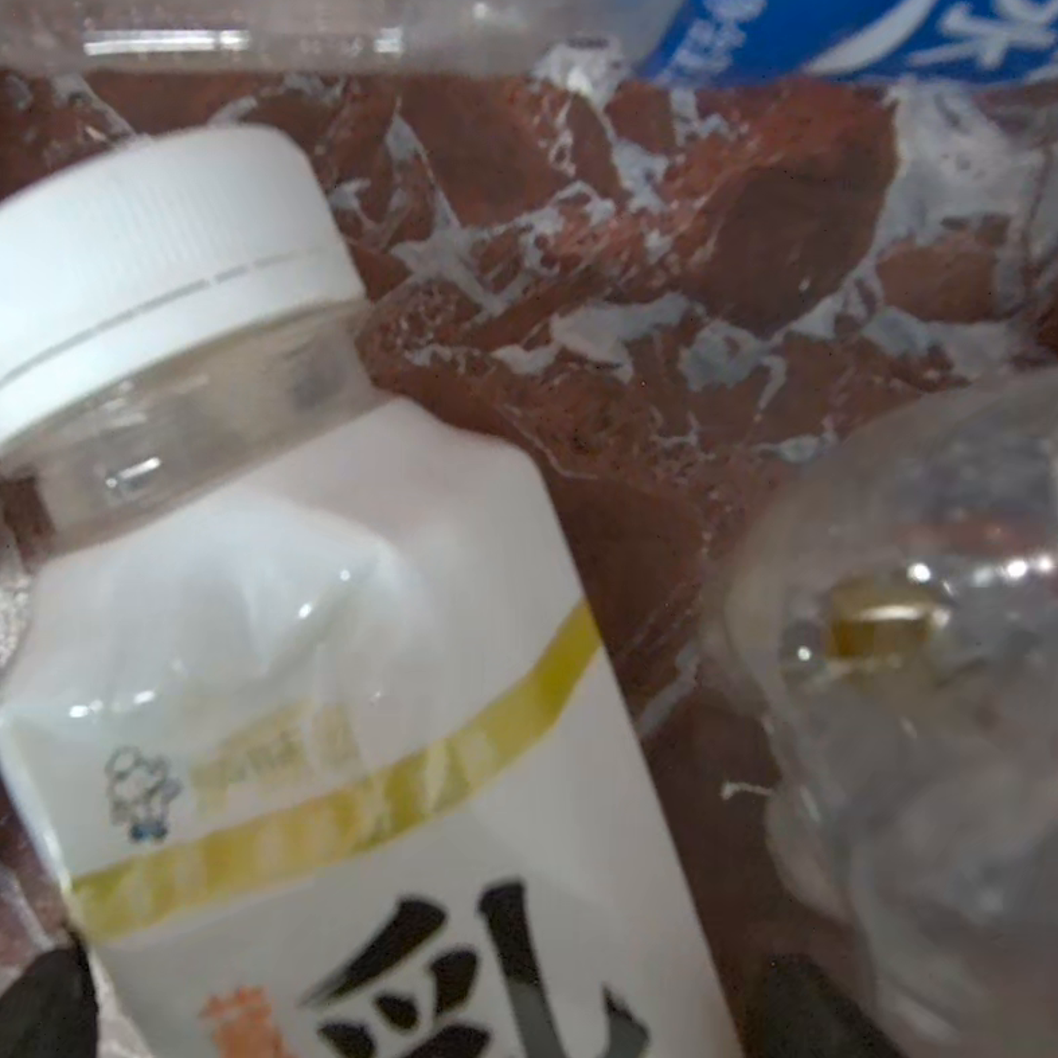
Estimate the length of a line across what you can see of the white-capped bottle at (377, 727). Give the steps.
True size ≈ 5.2 cm
Edges: (38, 848), (602, 648)
Size in pixels = √((602 - 38)² + (848 - 648)²) = 598 px
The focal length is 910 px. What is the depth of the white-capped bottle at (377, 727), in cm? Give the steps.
Depth = focal length × true size / size in pixels = 910 × 5.2 / 598 = 7.9 cm
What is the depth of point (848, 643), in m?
0.07
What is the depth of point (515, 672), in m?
0.07
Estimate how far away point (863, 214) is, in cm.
11.1
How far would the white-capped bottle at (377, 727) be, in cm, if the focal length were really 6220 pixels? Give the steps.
Depth = focal length × true size / size in pixels = 6220 × 5.2 / 598 = 54.1 cm
